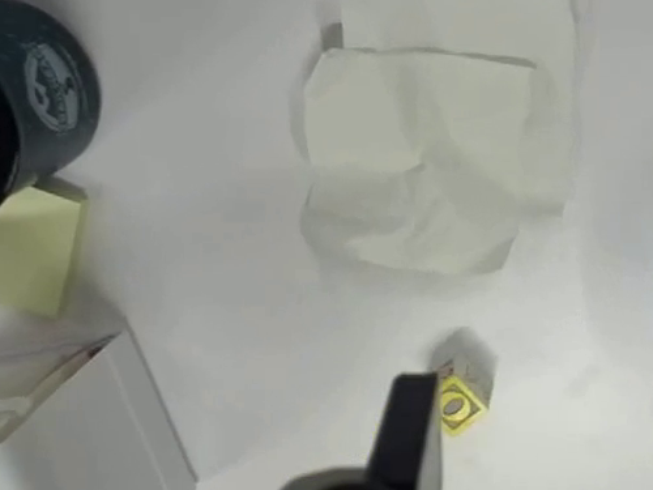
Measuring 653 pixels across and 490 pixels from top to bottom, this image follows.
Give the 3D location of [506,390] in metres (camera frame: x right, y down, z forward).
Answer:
(0.109, 0.089, 0.574)

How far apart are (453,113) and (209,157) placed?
0.471ft

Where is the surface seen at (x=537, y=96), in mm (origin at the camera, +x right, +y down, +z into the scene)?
(111, -79, 499)

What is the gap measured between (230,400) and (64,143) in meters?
0.191

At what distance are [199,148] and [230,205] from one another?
3.6cm

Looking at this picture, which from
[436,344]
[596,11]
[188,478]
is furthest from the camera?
[188,478]

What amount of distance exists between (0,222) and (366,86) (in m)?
0.235

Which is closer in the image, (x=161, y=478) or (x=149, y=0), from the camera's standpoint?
(x=149, y=0)

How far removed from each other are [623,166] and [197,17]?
9.45 inches

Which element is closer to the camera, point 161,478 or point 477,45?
point 477,45

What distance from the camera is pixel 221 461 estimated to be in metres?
0.647

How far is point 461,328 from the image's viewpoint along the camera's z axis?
0.565 meters

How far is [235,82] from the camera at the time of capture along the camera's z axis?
21.43 inches

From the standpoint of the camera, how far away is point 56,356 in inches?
23.51

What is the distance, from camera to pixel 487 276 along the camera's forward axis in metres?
0.548

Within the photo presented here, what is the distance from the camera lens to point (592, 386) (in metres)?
0.558

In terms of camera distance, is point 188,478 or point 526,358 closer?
point 526,358

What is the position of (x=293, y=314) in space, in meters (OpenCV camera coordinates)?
(-0.019, 0.042, 0.590)

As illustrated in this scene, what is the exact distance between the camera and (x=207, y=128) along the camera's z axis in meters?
0.559

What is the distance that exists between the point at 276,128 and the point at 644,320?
0.773 feet

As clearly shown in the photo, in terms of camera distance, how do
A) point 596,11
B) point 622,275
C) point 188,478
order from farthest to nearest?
point 188,478
point 622,275
point 596,11

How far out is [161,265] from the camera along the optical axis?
0.600 meters

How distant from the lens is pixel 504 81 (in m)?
0.498
